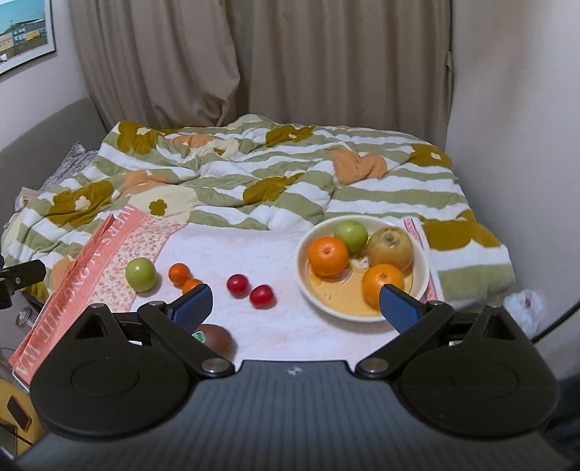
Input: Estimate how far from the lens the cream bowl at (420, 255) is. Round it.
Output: approximately 38 cm
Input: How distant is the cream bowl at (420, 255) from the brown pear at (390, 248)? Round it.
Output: approximately 6 cm
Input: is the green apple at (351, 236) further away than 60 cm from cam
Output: no
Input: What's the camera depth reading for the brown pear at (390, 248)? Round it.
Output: approximately 36 cm
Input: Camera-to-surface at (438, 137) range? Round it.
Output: approximately 125 cm
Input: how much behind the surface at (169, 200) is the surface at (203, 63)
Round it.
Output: approximately 29 cm
